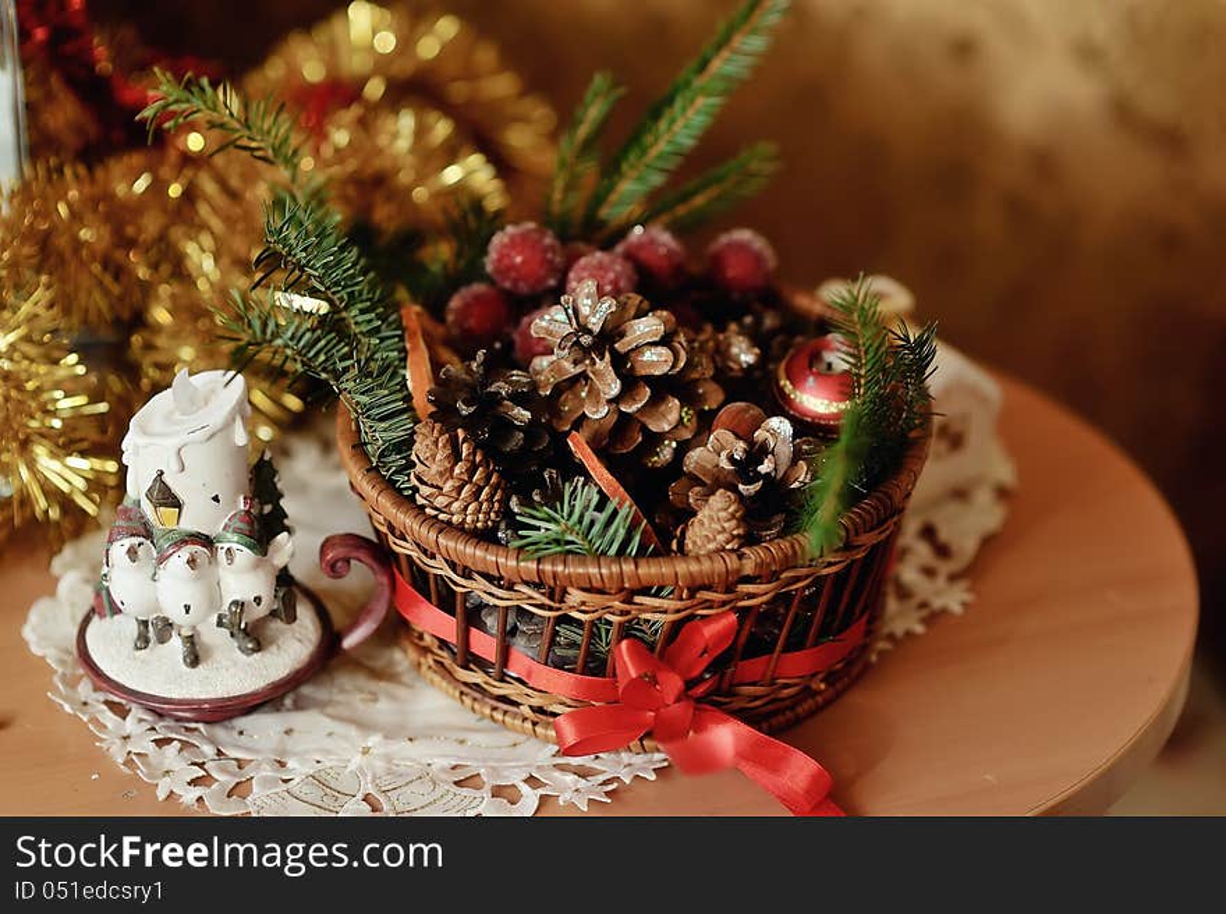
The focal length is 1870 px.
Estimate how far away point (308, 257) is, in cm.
64.0
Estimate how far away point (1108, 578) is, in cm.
77.0
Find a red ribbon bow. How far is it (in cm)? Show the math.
Location: (693, 721)
Endpoints: (617, 684), (840, 810)
Apparent size = √((840 - 617)² + (810 - 684)²) = 256 px
Physical size ≈ 8.7 cm
Distance = focal length × physical size / apparent size = 1870 × 8.7 / 256 = 63.6 cm
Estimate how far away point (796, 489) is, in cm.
63.8
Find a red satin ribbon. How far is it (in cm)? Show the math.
Location: (606, 684)
Endpoints: (397, 609), (857, 647)
Apparent size = √((857 - 397)² + (647 - 609)²) = 462 px
Physical size ≈ 16.3 cm
Distance = focal length × physical size / apparent size = 1870 × 16.3 / 462 = 66.0 cm
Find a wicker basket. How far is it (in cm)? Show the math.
Location: (642, 592)
Endpoints: (404, 580), (877, 613)
Apparent size = √((877 - 404)² + (613 - 580)²) = 474 px
Physical size ≈ 16.2 cm
Distance = focal length × physical size / apparent size = 1870 × 16.2 / 474 = 63.9 cm
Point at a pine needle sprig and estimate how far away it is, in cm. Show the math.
Location: (867, 413)
Endpoints: (828, 549), (870, 284)
Apparent size = √((870 - 828)² + (549 - 284)²) = 268 px
Physical size ≈ 9.2 cm
Distance = focal length × physical size / apparent size = 1870 × 9.2 / 268 = 64.2 cm
